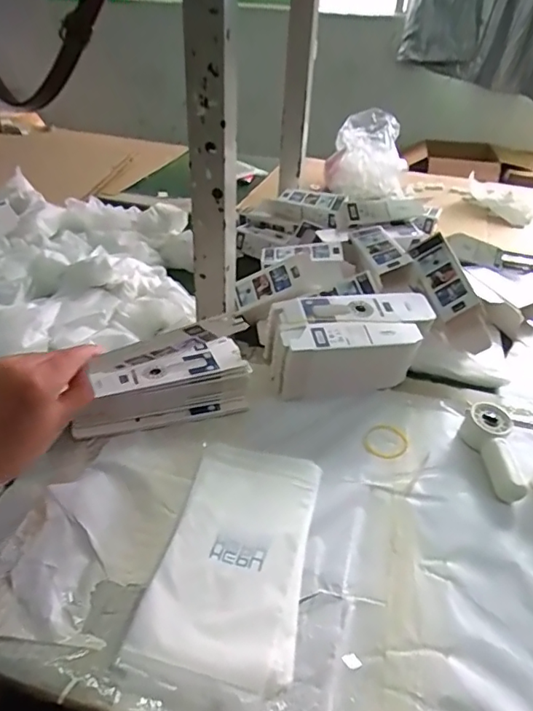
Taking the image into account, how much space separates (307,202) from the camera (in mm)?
935

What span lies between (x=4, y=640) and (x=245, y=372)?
33.4 centimetres

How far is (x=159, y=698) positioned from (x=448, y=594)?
246 mm

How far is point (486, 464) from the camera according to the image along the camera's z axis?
1.783ft

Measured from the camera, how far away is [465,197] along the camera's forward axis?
1204 millimetres

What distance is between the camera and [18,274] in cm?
66.6

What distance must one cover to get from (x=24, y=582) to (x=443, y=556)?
0.363 meters

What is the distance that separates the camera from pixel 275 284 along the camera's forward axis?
2.371 ft

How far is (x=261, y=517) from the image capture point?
0.489m

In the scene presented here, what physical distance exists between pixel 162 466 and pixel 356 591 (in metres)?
0.223

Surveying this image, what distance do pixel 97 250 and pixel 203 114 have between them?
313 mm

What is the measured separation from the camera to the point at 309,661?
1.298 feet

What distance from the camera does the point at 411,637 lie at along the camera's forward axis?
16.37 inches

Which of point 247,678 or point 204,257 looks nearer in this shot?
point 247,678

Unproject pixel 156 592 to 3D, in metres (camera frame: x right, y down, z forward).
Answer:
(-0.091, 0.195, 0.429)

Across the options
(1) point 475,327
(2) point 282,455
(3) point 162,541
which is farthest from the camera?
(1) point 475,327

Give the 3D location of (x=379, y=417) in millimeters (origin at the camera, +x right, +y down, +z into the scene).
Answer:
(133, 72, 613)

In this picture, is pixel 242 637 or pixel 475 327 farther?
pixel 475 327

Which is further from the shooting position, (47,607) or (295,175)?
(295,175)

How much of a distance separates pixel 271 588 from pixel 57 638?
0.564ft

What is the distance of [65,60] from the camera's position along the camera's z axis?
18.52 inches

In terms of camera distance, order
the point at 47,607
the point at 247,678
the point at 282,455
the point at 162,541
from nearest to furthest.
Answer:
1. the point at 247,678
2. the point at 47,607
3. the point at 162,541
4. the point at 282,455

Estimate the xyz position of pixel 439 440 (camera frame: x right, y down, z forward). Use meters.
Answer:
(0.192, 0.094, 0.579)
